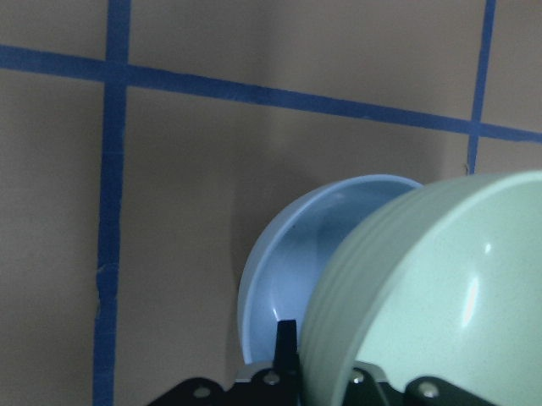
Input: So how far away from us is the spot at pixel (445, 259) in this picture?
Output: about 6.0 inches
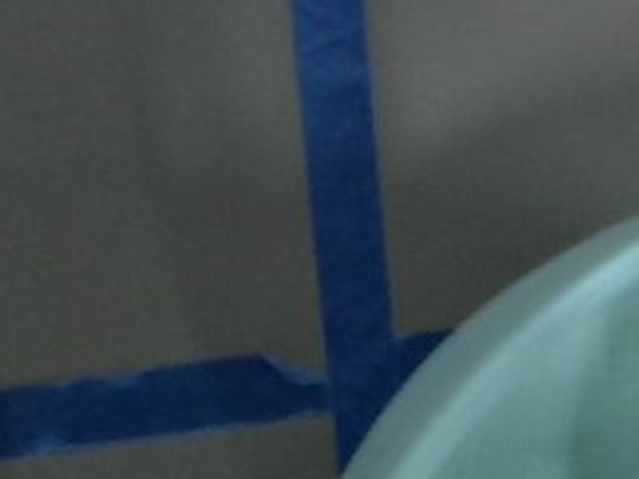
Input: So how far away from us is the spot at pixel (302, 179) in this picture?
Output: about 6.1 inches
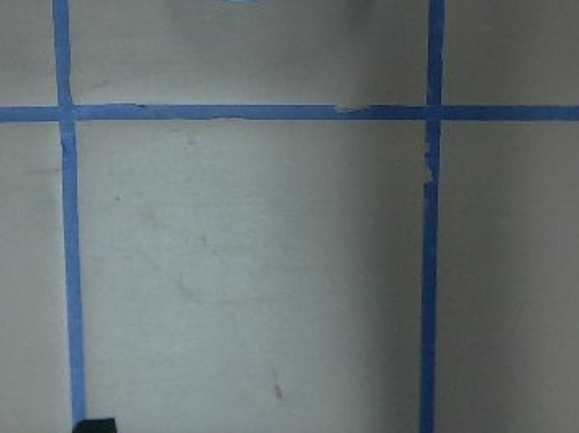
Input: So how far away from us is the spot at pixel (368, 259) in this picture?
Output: about 20.5 inches
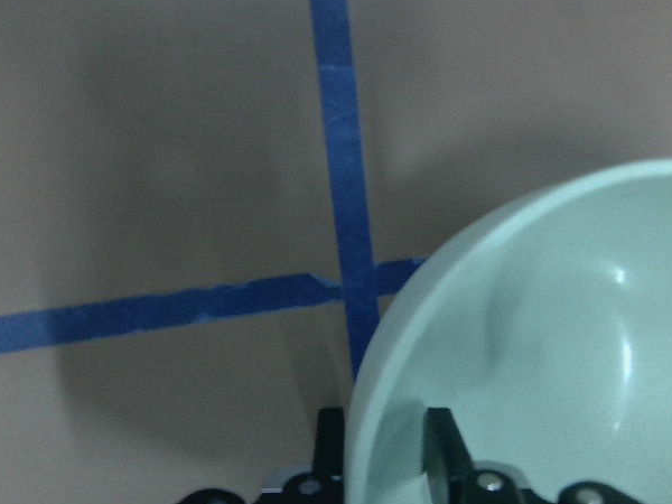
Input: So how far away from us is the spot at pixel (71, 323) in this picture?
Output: about 5.4 inches
